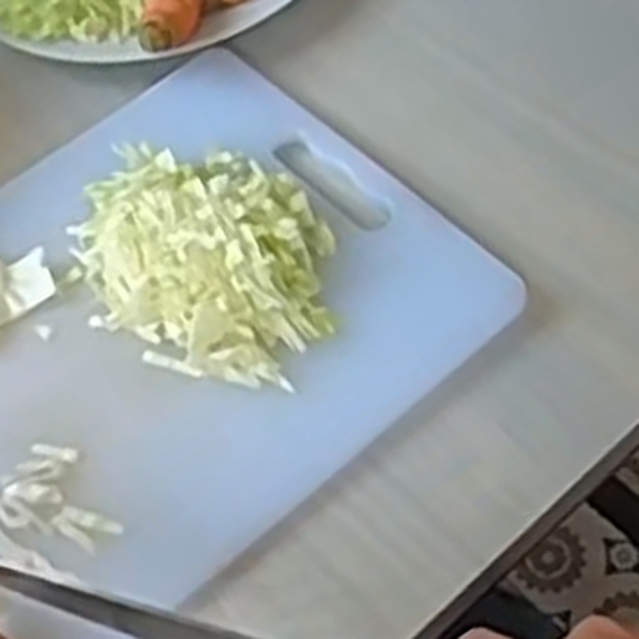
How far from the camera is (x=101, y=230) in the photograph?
0.592 metres

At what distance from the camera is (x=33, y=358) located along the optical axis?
573mm

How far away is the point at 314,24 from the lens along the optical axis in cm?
68.9

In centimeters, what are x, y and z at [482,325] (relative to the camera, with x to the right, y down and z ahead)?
(7.0, 0.3, 55.3)

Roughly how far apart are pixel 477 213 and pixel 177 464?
18.0 centimetres

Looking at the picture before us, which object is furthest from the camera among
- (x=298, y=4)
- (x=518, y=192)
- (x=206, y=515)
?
(x=298, y=4)

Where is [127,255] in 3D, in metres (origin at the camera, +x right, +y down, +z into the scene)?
(-0.084, -0.028, 0.578)

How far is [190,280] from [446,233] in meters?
0.113

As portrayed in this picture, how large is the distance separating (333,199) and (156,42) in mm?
117

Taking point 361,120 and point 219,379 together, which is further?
point 361,120

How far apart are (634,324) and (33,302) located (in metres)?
0.267

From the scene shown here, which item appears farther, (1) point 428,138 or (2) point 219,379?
(1) point 428,138

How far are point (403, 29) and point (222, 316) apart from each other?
8.46 inches

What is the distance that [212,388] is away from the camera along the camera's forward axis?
552 mm

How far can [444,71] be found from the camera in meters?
0.661

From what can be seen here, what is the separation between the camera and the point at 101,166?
2.015 feet

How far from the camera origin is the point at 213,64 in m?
0.653

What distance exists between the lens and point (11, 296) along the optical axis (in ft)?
1.934

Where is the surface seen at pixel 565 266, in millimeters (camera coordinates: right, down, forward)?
(111, -24, 579)

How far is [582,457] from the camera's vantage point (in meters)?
0.527

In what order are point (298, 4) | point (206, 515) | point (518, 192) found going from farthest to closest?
point (298, 4)
point (518, 192)
point (206, 515)

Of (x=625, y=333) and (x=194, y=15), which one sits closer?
(x=625, y=333)

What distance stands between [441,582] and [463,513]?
3.0cm
